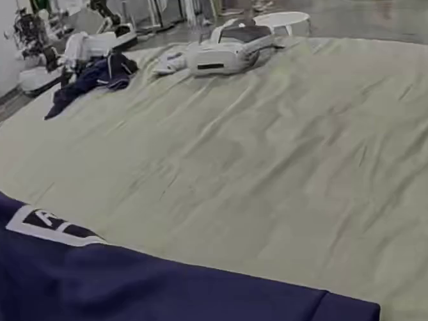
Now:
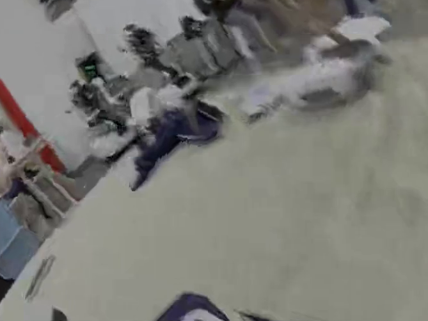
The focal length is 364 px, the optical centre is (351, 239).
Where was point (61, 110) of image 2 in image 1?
[1, 34]
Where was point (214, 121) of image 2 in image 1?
[127, 72]
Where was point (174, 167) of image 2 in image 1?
[84, 106]
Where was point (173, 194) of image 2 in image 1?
[76, 126]
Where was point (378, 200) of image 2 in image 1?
[212, 148]
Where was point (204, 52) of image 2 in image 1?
[151, 7]
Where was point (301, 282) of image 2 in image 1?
[138, 194]
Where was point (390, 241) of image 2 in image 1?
[206, 175]
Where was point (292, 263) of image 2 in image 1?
[138, 181]
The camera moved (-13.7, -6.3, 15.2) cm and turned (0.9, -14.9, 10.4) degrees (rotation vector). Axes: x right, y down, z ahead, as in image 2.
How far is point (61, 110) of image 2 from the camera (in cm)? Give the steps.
Match in image 1: (1, 34)
Lens distortion: too large to triangulate
Estimated depth ≈ 322.2 cm
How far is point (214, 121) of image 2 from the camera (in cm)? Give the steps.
Match in image 1: (127, 72)
Lens distortion: too large to triangulate
Estimated depth ≈ 90.7 cm
